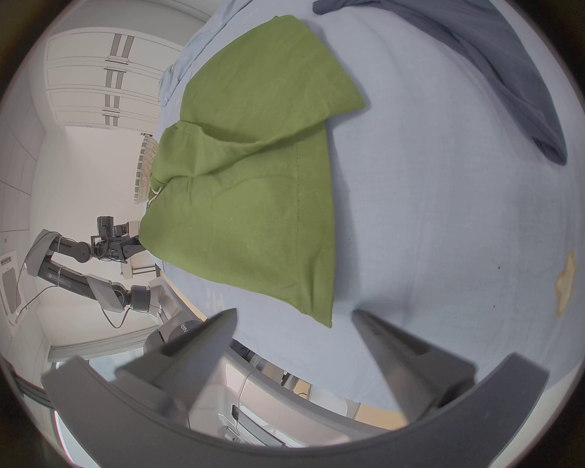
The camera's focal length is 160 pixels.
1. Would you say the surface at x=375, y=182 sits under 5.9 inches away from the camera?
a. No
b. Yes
b.
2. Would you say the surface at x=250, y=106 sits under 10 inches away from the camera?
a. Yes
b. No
a.
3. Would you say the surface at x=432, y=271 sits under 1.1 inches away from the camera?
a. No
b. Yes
a.
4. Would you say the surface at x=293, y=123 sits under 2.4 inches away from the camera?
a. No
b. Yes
a.
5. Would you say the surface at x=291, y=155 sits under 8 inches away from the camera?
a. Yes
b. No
a.
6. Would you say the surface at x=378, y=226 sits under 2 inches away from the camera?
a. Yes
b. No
b.
